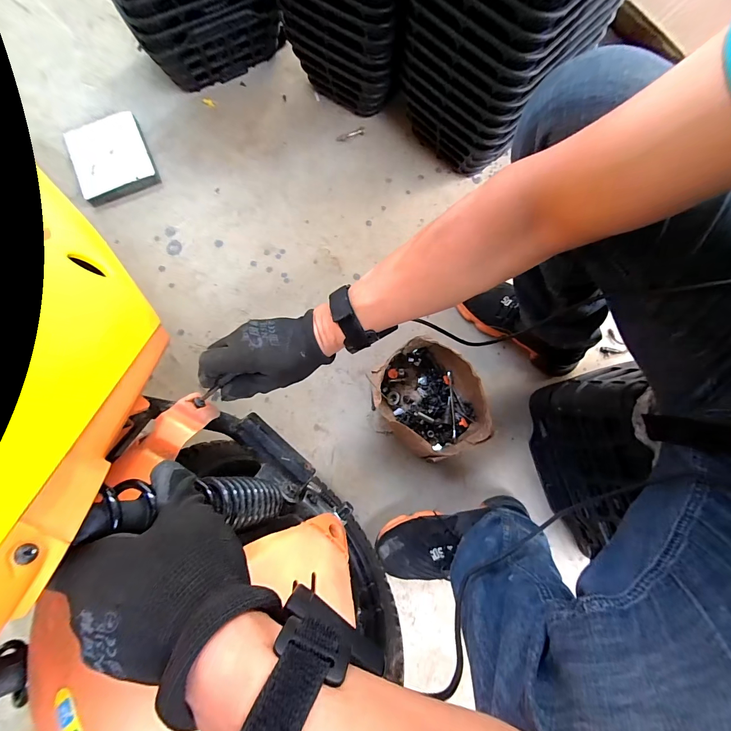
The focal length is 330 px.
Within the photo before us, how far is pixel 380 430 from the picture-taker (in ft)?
2.069

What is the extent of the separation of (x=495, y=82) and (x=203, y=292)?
64.5cm

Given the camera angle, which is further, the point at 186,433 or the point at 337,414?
the point at 337,414

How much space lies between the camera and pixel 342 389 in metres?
0.651

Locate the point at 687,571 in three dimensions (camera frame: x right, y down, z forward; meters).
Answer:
(0.227, 0.146, 0.233)

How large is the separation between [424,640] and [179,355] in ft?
2.254

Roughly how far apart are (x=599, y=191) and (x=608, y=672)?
0.287 meters

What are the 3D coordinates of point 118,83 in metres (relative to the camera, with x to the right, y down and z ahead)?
(-0.607, -0.691, 0.811)

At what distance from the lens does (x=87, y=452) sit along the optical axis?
20.7 centimetres

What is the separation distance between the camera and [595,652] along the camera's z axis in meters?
0.192

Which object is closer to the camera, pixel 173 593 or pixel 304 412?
pixel 173 593

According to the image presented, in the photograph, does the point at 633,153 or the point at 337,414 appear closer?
the point at 633,153

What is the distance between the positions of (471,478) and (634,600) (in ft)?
1.310

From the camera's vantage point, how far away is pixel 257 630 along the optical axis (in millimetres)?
156

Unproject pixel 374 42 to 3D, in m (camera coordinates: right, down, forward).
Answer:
(0.017, -0.588, 0.601)

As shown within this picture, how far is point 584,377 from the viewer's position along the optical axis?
1.880ft

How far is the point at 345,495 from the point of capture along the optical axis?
603 millimetres

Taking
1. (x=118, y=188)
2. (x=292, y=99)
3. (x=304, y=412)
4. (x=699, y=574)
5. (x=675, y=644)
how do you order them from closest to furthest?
(x=675, y=644) < (x=699, y=574) < (x=304, y=412) < (x=118, y=188) < (x=292, y=99)

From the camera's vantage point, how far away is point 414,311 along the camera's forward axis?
1.082 ft

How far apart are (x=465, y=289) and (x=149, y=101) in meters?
0.962

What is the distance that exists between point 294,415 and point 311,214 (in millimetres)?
440

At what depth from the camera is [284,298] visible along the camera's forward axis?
68.7cm

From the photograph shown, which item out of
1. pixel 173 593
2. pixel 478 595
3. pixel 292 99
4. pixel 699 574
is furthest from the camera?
pixel 292 99
